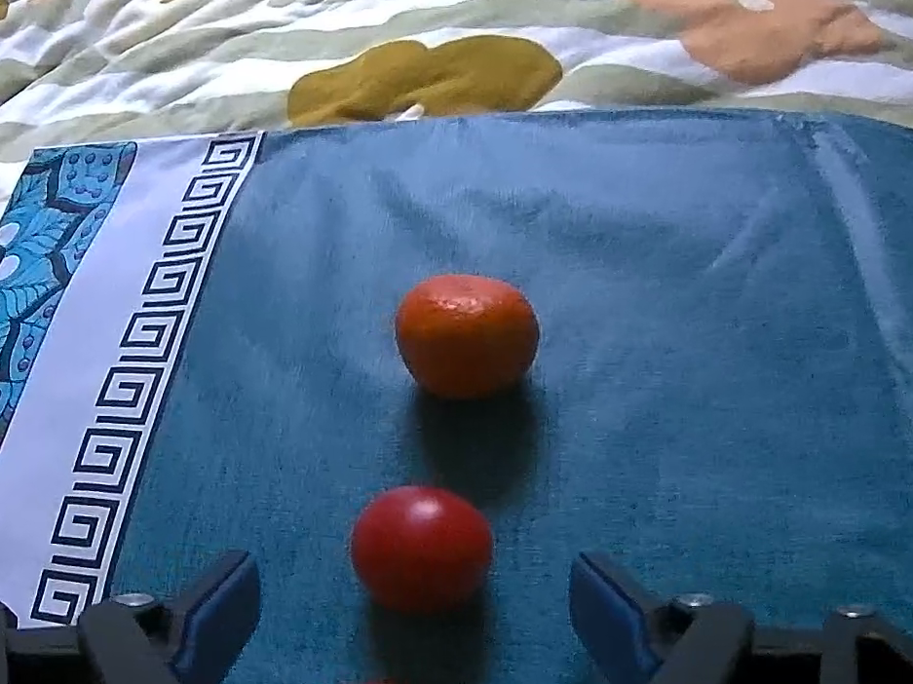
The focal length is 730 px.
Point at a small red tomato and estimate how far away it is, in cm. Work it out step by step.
Pixel: (418, 543)
Edge pixels: (350, 540), (490, 560)
Span in the image = sqrt((490 - 350)^2 + (560 - 540)^2) = 141 px
Real span: about 3.3 cm
Distance from the camera = focal length * real span / span in the image = 730 * 3.3 / 141 = 17.1 cm
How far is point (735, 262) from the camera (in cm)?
21.7
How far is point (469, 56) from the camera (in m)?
0.622
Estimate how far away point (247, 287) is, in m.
0.248
